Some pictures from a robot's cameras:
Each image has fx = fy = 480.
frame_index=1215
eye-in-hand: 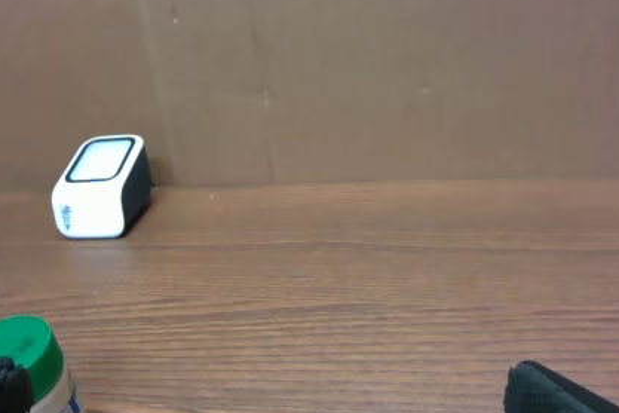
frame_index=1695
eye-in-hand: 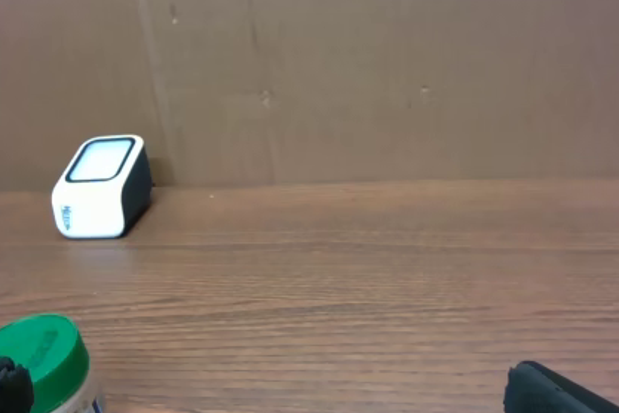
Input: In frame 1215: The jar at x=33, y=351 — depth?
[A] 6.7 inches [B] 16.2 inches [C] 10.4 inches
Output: [C]
